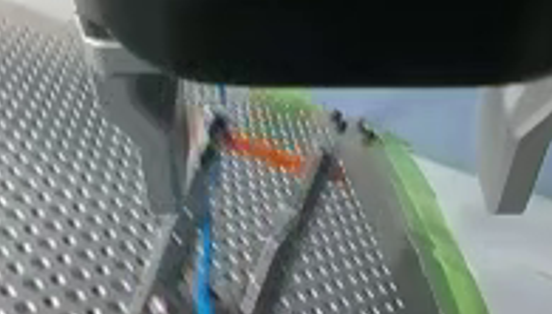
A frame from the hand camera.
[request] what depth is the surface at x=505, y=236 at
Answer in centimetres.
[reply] It's about 73.7 cm away.
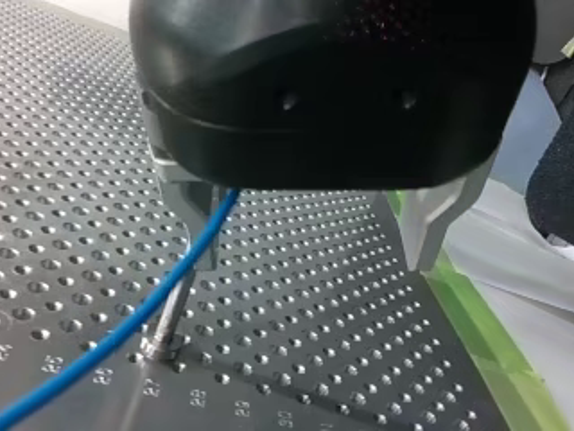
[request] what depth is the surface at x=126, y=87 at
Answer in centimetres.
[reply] It's about 56.2 cm away.
